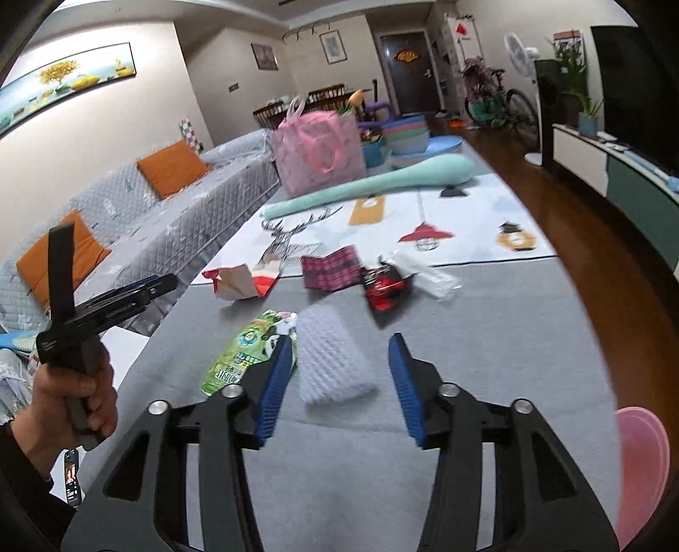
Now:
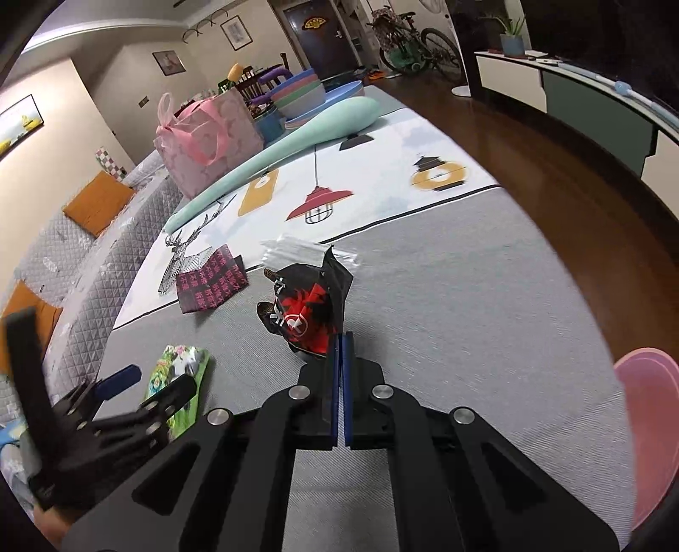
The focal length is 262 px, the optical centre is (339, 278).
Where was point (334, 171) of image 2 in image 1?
[436, 214]
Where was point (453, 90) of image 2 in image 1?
[526, 156]
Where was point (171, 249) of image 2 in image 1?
[270, 232]
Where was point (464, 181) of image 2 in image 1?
[533, 248]
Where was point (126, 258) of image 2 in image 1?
[192, 227]
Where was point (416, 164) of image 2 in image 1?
[501, 227]
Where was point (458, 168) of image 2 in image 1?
[530, 237]
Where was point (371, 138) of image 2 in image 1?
[466, 194]
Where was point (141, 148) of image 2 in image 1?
[224, 132]
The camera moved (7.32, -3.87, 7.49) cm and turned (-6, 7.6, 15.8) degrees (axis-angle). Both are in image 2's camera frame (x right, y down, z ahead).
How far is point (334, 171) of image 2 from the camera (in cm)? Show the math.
In image 1: (436, 214)
Lens distortion: too large to triangulate
Depth by eye ≈ 32.2 cm
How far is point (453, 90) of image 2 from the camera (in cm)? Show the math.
In image 1: (526, 156)
Lens distortion: too large to triangulate
Depth by eye ≈ 158.3 cm
